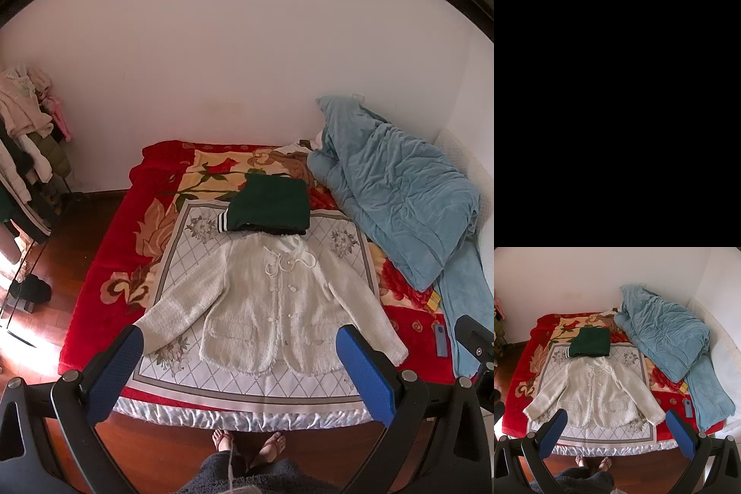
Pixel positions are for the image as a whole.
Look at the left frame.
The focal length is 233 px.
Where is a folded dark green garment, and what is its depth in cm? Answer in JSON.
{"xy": [271, 205], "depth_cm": 89.7}
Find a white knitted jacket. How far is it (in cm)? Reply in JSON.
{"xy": [268, 300], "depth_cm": 77.6}
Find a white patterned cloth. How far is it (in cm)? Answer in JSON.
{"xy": [176, 236], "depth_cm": 94.4}
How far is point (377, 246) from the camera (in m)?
0.902
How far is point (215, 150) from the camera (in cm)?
129.7
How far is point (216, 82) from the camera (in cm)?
101.4
